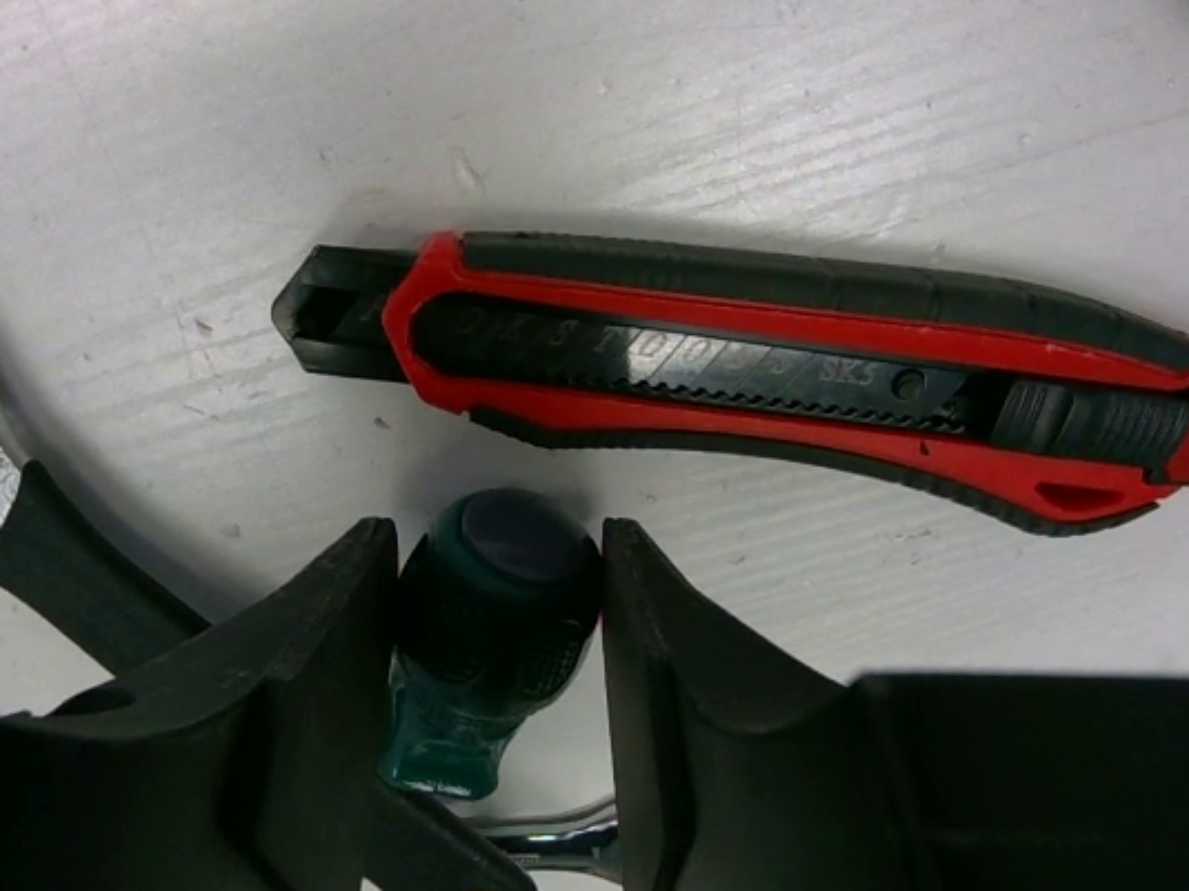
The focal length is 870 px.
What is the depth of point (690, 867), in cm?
6.2
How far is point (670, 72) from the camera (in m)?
0.125
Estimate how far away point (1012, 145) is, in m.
0.133
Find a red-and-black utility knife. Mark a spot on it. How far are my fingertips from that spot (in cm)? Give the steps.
Where the fingertips would meet: at (495, 538), depth: about 14.9 cm
Red-and-black utility knife: at (1041, 407), depth: about 13.5 cm
Ahead = object depth - fingertip depth = 13.5 - 14.9 = -1.4 cm
Right of the fingertips: about 8.6 cm
Down from the fingertips: about -2.2 cm
Distance = sqrt(ahead^2 + right^2 + down^2) = sqrt((-1.4)^2 + 8.6^2 + (-2.2)^2) = 9.0 cm
